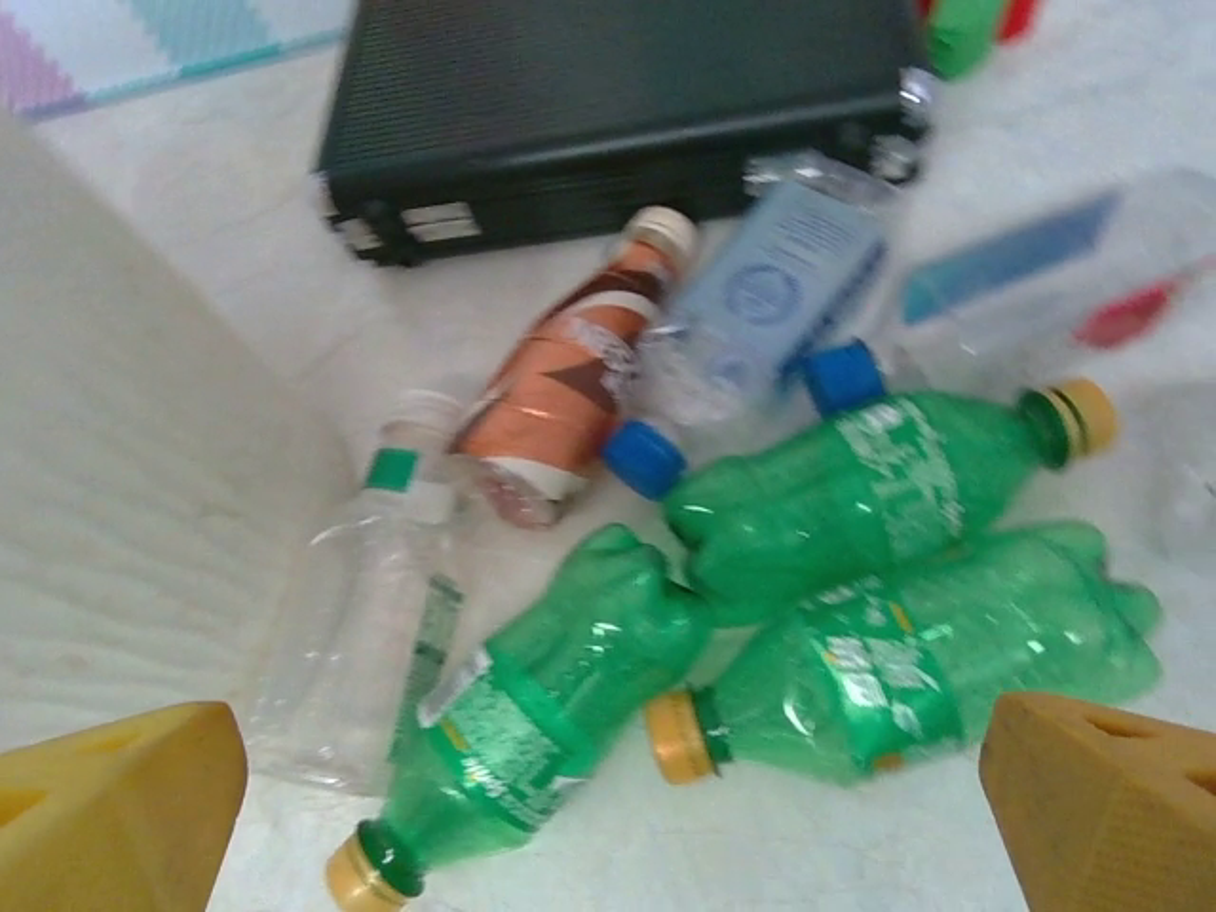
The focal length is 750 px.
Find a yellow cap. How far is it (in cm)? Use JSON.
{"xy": [677, 741], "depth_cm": 24.3}
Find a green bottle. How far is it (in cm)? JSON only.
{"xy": [909, 474], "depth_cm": 24.7}
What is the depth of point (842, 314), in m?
0.304
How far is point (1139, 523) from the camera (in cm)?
28.0
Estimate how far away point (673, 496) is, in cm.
27.1
